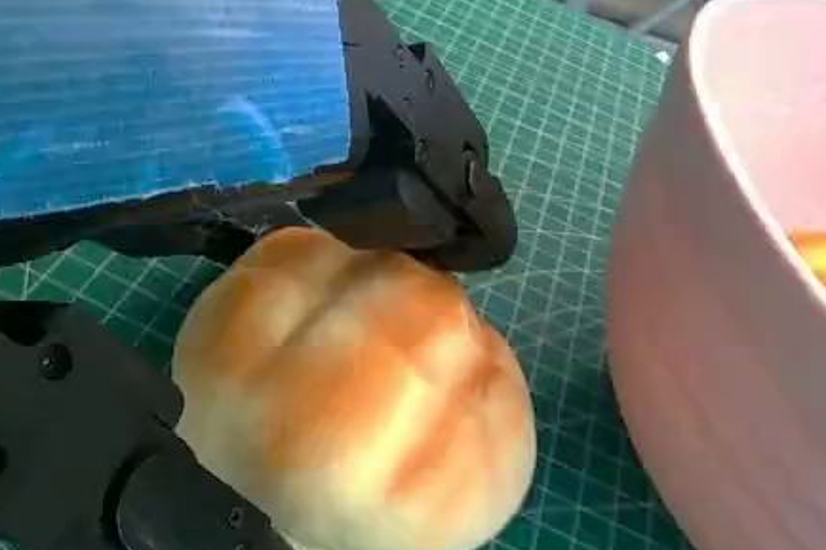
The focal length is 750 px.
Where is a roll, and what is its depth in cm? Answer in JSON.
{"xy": [354, 400], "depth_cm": 13.6}
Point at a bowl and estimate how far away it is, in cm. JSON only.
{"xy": [754, 381], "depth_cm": 12.1}
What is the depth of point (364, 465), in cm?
13.4
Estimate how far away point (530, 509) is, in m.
0.18
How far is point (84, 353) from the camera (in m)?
0.09
